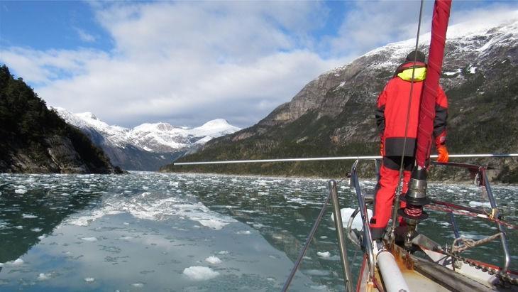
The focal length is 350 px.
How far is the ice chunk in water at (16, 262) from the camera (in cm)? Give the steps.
Opposite edges: (6, 264), (22, 259)
True size ≈ 33.0 cm
Size in pixels = √((22 - 6)² + (264 - 259)²) = 17 px
Depth = focal length × true size / size in pixels = 350 × 33.0 / 17 = 679.4 cm
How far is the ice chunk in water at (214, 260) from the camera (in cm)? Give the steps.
Opposite edges: (206, 257), (221, 262)
True size ≈ 32.9 cm
Size in pixels = √((221 - 206)² + (262 - 257)²) = 16 px
Depth = focal length × true size / size in pixels = 350 × 32.9 / 16 = 719.7 cm
